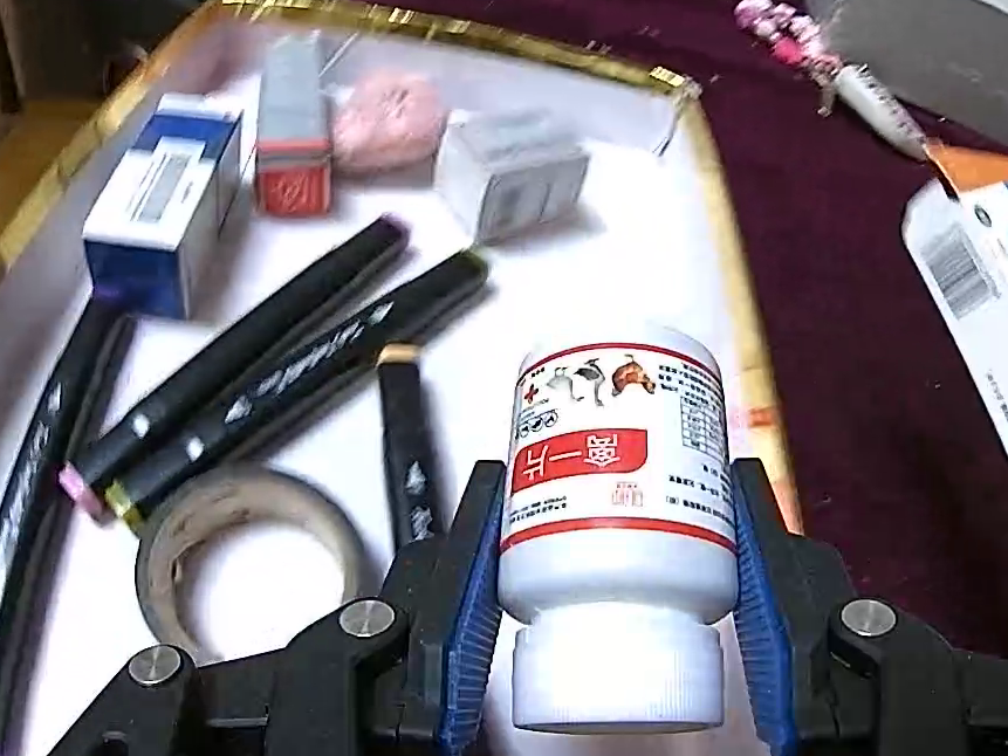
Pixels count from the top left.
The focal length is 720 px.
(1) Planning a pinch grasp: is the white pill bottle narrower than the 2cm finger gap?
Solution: nope
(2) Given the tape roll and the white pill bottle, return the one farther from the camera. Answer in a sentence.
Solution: Comparing how far the tape roll and the white pill bottle are from the camera, the farther is the tape roll.
